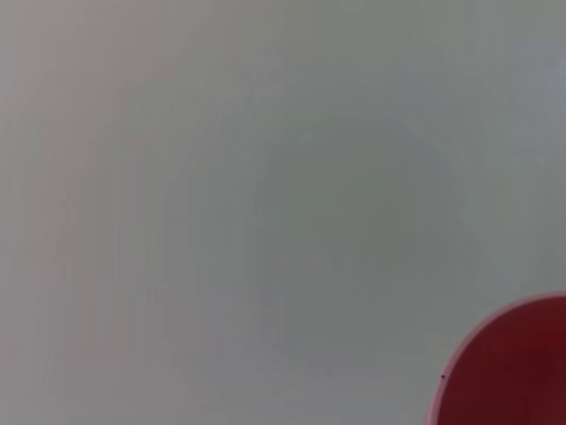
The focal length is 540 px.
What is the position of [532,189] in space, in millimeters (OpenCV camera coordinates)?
(224, -23, 476)

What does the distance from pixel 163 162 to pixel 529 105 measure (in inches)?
13.05

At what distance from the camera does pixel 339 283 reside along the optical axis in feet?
1.446

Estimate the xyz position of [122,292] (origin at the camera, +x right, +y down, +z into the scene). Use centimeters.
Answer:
(-12.3, 6.2, 42.9)

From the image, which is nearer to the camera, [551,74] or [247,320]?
[247,320]

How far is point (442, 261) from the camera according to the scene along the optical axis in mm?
452

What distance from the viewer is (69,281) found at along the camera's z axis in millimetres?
429

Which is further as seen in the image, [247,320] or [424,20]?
[424,20]

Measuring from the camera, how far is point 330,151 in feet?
1.529

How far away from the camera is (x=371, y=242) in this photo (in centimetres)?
45.1

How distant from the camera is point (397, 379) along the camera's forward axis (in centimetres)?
42.6

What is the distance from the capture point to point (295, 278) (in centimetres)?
44.0

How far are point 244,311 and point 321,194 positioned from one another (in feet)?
0.384

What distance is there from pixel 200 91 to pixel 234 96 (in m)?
0.030

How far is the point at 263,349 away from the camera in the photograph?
16.72 inches

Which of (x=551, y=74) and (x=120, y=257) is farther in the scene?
(x=551, y=74)

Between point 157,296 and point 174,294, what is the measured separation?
0.013 m
